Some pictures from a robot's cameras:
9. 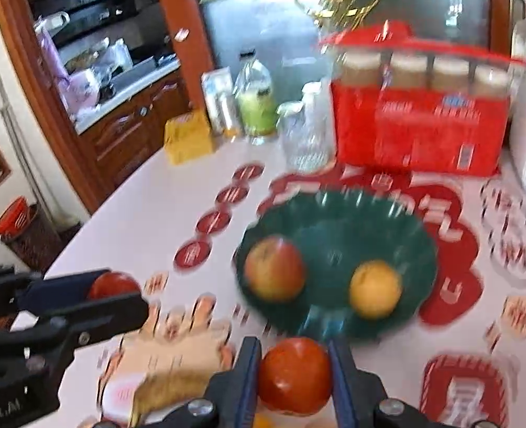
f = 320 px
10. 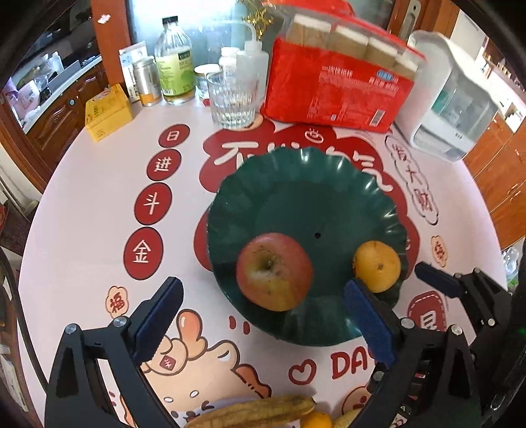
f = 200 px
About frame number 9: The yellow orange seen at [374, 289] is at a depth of 287 mm.
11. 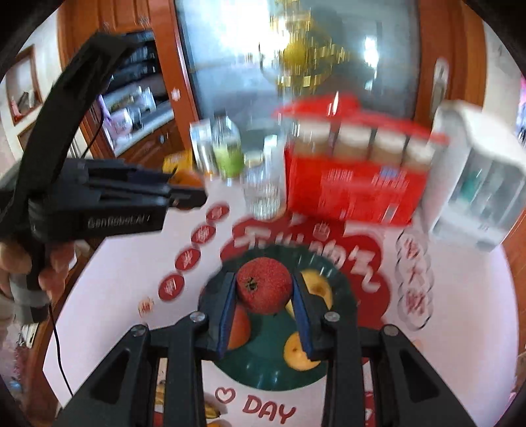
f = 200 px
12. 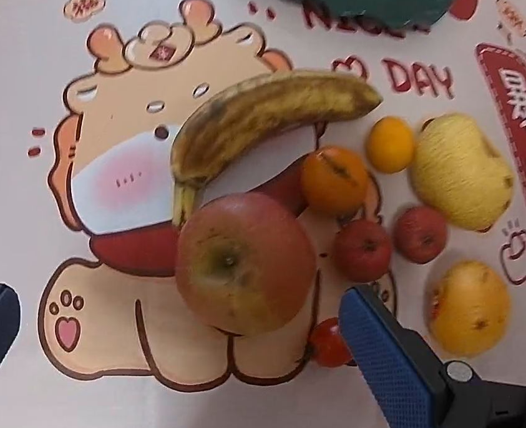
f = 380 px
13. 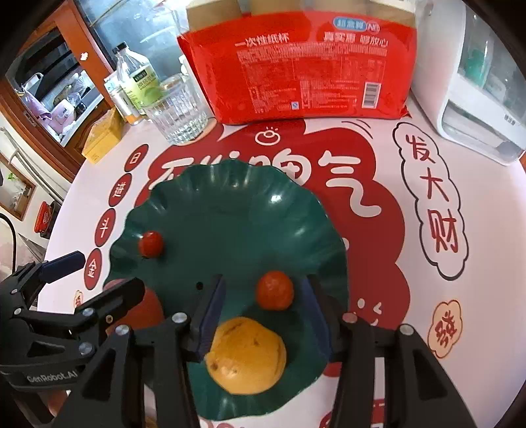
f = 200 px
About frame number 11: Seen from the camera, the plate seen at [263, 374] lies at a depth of 219 mm.
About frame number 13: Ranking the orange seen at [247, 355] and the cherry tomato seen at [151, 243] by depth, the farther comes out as the cherry tomato.
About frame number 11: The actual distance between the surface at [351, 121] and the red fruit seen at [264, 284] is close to 296 mm.
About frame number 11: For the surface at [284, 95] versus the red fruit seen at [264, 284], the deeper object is the surface at [284, 95].
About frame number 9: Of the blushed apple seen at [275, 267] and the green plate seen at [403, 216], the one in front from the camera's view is the blushed apple.
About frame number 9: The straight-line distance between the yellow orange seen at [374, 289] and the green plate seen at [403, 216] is 146 mm.
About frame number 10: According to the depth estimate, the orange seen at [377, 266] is 167 mm from the camera.
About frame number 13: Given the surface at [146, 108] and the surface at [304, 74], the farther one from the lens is the surface at [146, 108].
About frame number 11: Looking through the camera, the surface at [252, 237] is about 405 mm away.
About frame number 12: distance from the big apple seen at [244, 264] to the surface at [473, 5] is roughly 390 mm
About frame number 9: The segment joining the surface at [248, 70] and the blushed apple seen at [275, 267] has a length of 433 mm.
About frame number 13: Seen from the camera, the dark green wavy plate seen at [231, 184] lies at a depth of 189 mm.
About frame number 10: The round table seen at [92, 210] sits 219 mm from the camera.
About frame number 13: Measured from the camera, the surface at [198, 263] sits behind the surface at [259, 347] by 74 mm.
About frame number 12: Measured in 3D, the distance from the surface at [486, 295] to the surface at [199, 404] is 164 mm.
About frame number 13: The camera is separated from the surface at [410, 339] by 56 mm.
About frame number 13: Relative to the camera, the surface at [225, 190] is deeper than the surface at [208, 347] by 117 mm.
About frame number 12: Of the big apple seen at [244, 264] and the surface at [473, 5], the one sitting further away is the surface at [473, 5].
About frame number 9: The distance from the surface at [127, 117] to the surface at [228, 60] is 1009 mm.
